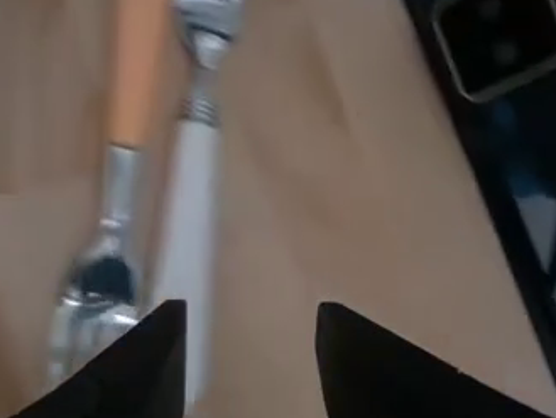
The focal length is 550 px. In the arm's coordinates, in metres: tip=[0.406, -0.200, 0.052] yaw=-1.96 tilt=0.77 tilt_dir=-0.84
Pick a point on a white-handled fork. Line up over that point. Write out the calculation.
White-handled fork: pixel (188, 180)
Going straight down, the gripper lands at: (171, 362)
Error right in the picture ≈ 0.002 m
Error up in the picture ≈ 0.055 m
Picture right, in the arm's axes = (cos(yaw), sin(yaw)) = (cos(-1.96), sin(-1.96)) = (-0.379, -0.925)
Picture up, in the arm's axes = (-sin(yaw), cos(yaw)) = (0.925, -0.379)
Move = error right × picture right + error up × picture up = 0.002 × (-0.379, -0.925) + 0.055 × (0.925, -0.379) = (0.050, -0.023) m
New position = tip + move = (0.406, -0.200) + (0.050, -0.023) = (0.456, -0.223) m
Distance to move = √(0.050² + (-0.023)²) = 0.055 m
Lined up before moving (within 0.02 m)? 0.055 ≥ 0.02, so no
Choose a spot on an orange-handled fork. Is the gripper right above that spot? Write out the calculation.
Orange-handled fork: pixel (146, 29)
Going straight down, the gripper lands at: (171, 362)
Error right in the picture ≈ -0.015 m
Error up in the picture ≈ 0.103 m
Picture right, in the arm's axes = (cos(yaw), sin(yaw)) = (cos(-1.96), sin(-1.96)) = (-0.379, -0.925)
Picture up, in the arm's axes = (-sin(yaw), cos(yaw)) = (0.925, -0.379)
Move = error right × picture right + error up × picture up = -0.015 × (-0.379, -0.925) + 0.103 × (0.925, -0.379) = (0.101, -0.025) m
New position = tip + move = (0.406, -0.200) + (0.101, -0.025) = (0.507, -0.225) m
Distance to move = √(0.101² + (-0.025)²) = 0.104 m
Lined up (within 0.02 m)? 0.104 ≥ 0.02, so no
